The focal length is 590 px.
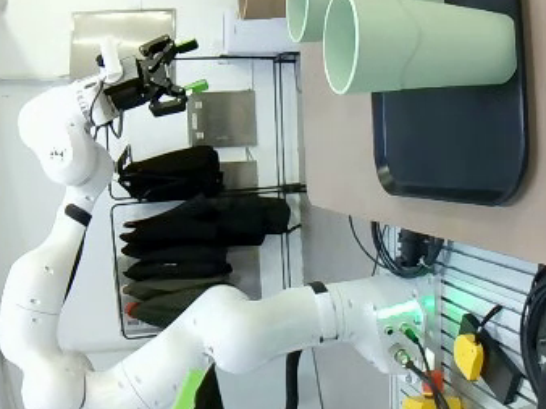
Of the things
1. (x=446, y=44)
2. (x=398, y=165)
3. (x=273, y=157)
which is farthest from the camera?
(x=273, y=157)

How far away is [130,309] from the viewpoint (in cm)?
390.0

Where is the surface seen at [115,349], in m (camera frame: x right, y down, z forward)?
(-1.193, 1.062, 4.170)

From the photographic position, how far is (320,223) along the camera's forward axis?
160.02 inches

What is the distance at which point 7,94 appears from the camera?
12.821 ft

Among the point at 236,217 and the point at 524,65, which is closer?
the point at 524,65

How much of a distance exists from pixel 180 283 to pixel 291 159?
4.172 ft

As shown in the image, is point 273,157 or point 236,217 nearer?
point 236,217

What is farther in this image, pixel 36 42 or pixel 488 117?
pixel 36 42

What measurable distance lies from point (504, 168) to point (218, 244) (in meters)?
3.559

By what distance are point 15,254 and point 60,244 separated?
11.090ft

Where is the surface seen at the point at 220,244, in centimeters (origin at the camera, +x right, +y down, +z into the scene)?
(-36.4, 27.4, 400.1)

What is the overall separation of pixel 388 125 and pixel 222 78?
11.922ft

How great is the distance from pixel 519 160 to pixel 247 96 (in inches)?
155.24

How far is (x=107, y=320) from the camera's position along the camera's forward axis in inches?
163.31

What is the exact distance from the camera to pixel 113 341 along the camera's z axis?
4168mm

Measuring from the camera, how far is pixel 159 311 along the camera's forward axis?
12.796 ft

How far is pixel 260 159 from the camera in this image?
14.346 ft

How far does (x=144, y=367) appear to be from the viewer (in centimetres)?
95.3

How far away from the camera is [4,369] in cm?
398.5

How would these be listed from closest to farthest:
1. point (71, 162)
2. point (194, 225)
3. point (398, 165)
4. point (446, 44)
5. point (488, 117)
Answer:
point (446, 44) → point (488, 117) → point (398, 165) → point (71, 162) → point (194, 225)

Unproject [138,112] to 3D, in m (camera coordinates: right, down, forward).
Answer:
(-0.993, -0.663, 4.163)

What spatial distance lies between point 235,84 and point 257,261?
1.312m
